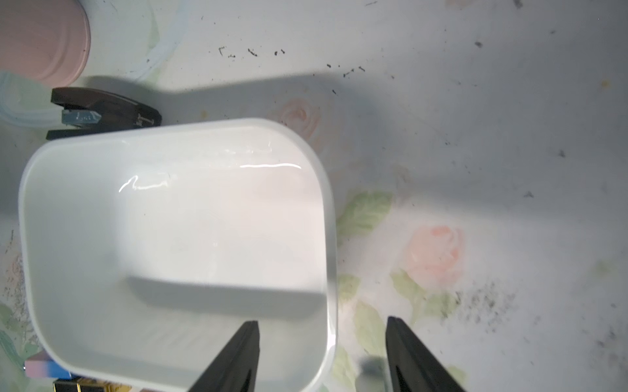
required lateral move for the glossy white plastic box at <177, 227>: left
the glossy white plastic box at <177, 227> range from camera: 218 millimetres
